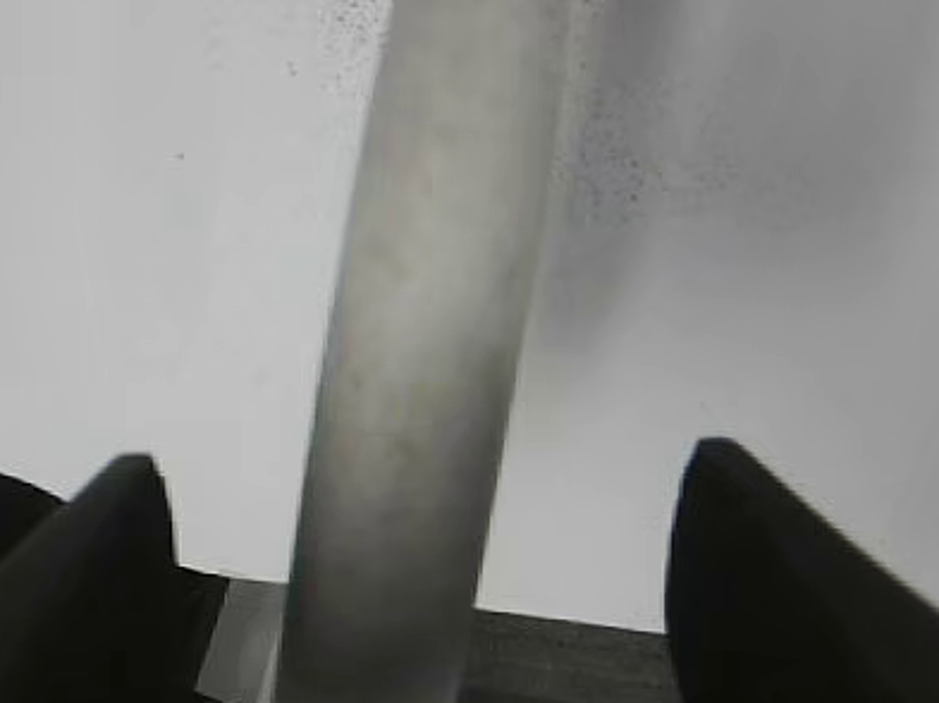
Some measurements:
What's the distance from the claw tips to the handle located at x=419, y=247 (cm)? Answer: 4 centimetres
